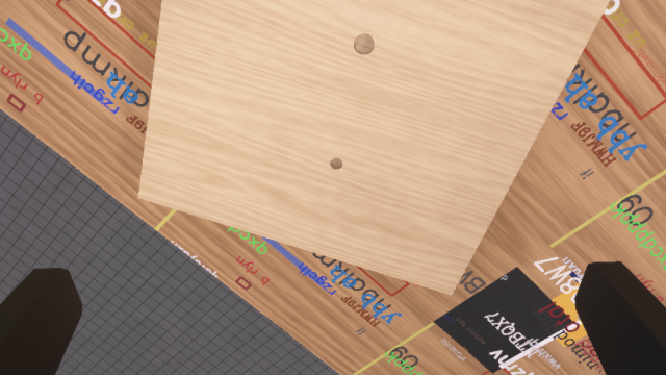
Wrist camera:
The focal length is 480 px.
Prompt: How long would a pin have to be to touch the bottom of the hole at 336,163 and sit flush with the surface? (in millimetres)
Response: about 5 mm

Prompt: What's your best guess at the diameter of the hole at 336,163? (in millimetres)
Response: about 7 mm

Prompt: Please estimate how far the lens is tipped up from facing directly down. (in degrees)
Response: about 27 degrees

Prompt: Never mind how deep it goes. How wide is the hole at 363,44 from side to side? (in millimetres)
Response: about 11 mm

